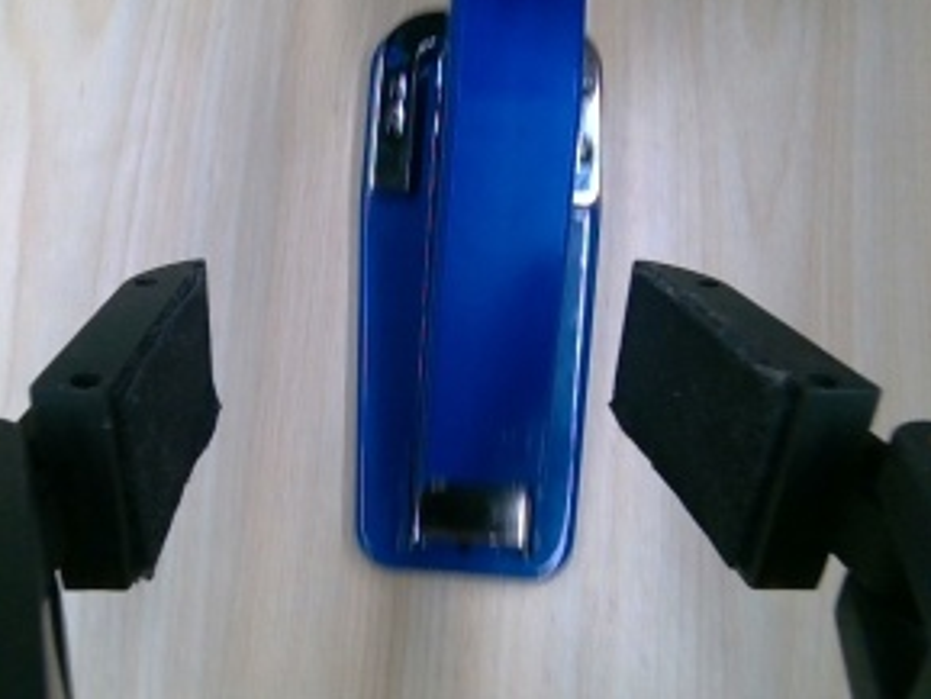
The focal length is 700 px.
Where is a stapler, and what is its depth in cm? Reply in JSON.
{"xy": [481, 175], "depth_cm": 12.2}
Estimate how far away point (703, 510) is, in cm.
8.5
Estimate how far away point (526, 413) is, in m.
0.127
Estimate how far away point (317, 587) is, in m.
0.161
